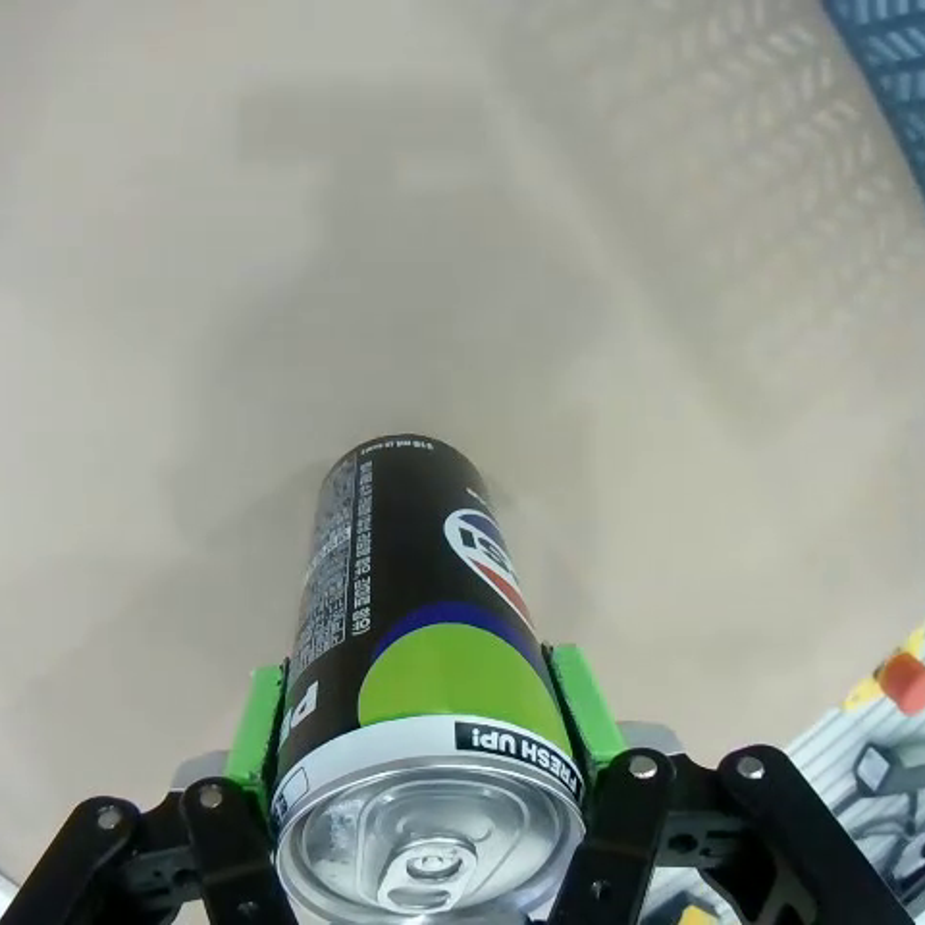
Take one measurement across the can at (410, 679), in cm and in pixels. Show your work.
Physical size ≈ 5.0 cm
Opposite edges: (288, 679), (550, 679)
Apparent size = 550 − 288 = 262 px
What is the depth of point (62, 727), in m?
0.262
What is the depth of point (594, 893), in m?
0.078
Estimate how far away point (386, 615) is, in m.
0.131
